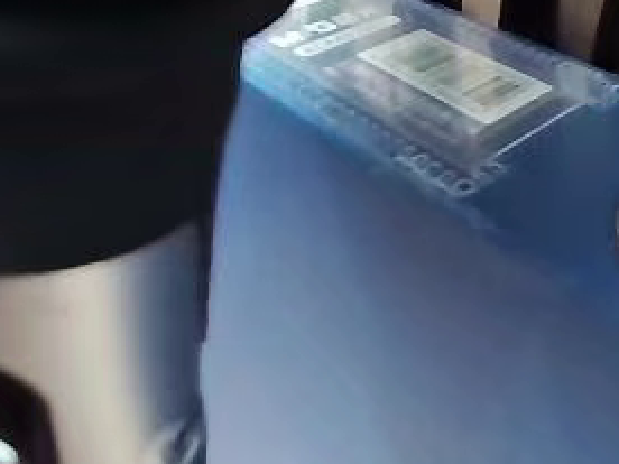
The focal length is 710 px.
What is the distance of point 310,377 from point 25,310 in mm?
87

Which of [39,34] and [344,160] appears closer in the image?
[39,34]

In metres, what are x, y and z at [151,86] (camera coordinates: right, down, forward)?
(-0.014, -0.013, 0.064)

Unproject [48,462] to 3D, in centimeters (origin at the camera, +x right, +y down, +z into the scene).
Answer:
(-3.2, 2.8, 9.6)

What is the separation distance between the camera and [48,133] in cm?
6.5

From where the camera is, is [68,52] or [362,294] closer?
[68,52]

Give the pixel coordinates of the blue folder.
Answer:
(604, 453)

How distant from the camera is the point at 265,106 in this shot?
12.7 centimetres

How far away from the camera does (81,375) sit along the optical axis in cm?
8.4

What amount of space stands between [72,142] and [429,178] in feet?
0.183

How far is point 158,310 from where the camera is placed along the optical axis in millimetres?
85

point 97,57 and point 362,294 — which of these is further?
point 362,294

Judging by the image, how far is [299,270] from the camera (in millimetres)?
143

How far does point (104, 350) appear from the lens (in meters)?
0.083

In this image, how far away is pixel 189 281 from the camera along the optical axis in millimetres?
89

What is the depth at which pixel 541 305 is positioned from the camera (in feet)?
0.306

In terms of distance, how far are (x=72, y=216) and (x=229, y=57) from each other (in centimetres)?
2.1

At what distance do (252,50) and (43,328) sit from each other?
7.7cm
